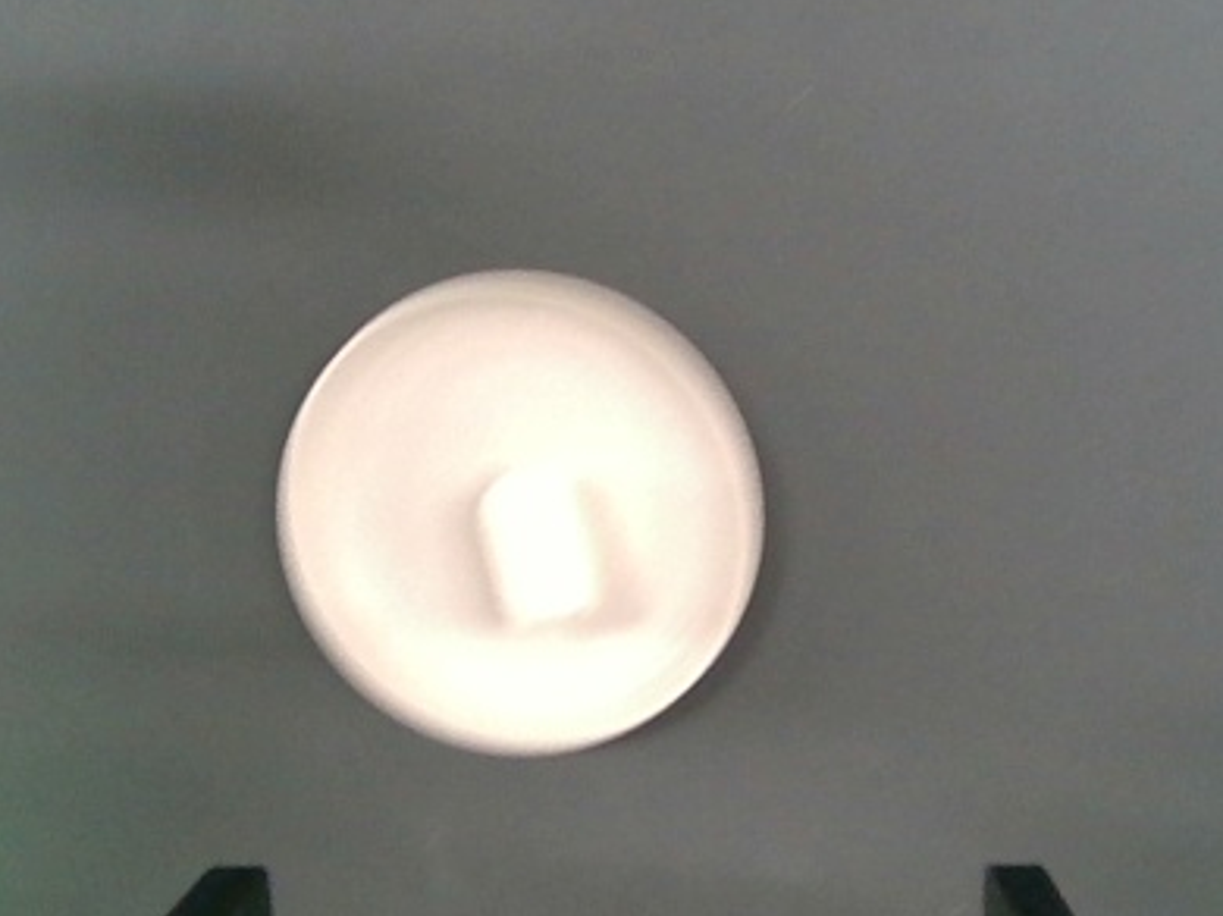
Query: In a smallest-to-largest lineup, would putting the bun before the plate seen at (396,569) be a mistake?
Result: no
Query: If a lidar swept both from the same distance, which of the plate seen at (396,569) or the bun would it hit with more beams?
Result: the plate
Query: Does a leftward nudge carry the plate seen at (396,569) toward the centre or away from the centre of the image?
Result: away from the centre
